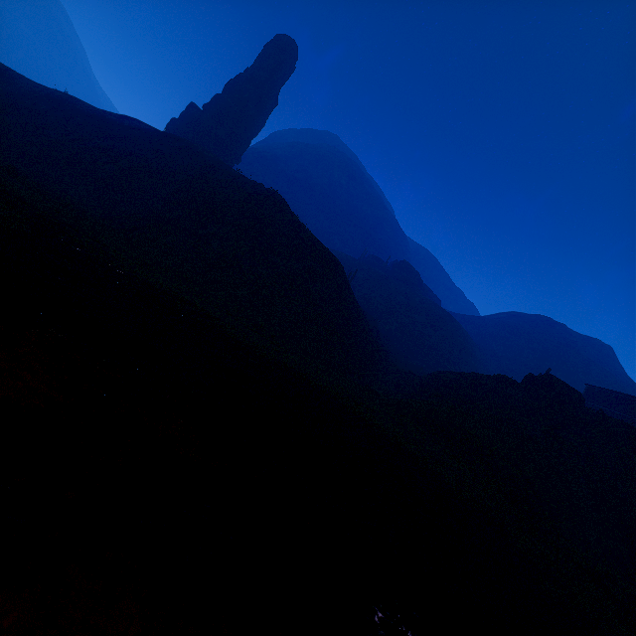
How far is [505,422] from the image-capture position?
21.8m

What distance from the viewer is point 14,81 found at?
34250 millimetres

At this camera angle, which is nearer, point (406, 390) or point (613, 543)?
point (613, 543)

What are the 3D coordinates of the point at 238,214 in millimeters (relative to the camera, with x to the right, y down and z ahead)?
(-7394, -9598, 29391)

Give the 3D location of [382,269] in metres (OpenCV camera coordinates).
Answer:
(14.37, -10.81, 71.31)

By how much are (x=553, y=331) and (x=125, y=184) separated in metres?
90.3

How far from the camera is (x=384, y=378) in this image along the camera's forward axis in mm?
33500

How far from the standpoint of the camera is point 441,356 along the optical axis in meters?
55.4

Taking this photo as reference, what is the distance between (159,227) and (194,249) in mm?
3214

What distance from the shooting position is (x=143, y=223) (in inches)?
939

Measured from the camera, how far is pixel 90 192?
88.6ft

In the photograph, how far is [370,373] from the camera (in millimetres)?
29922

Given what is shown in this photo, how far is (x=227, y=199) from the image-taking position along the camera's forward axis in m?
30.9

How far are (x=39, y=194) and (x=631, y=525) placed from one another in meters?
37.2

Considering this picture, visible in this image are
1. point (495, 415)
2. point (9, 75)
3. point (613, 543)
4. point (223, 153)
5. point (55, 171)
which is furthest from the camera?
point (223, 153)

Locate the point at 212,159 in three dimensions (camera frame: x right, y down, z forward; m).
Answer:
(-13.27, -19.88, 39.88)

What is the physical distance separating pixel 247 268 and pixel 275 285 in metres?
2.60

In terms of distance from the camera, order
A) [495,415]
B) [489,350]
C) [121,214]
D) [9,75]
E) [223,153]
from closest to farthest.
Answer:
[495,415]
[121,214]
[9,75]
[223,153]
[489,350]

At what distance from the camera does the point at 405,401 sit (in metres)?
20.5

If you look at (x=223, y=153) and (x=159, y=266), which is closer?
(x=159, y=266)

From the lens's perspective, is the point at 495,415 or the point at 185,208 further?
the point at 185,208

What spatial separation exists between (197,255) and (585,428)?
29.7m

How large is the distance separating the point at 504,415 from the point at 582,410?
6326mm
